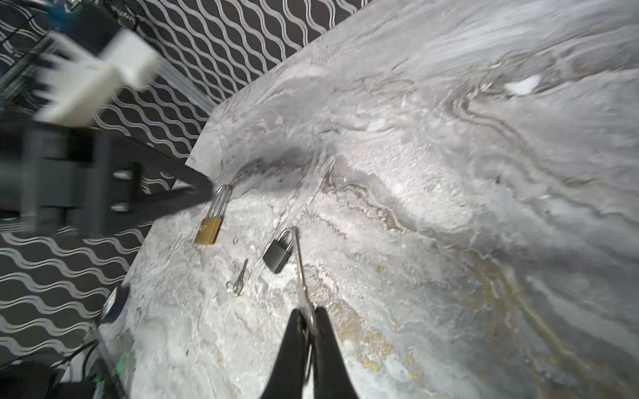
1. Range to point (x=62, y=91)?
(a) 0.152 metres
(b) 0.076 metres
a
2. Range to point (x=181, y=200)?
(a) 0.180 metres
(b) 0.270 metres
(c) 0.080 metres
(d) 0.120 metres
a
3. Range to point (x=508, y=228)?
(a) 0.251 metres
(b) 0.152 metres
b
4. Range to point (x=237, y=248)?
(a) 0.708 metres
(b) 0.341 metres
b
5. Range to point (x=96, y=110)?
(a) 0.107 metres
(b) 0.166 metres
b
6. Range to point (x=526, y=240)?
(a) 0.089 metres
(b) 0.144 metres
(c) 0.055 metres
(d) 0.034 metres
b
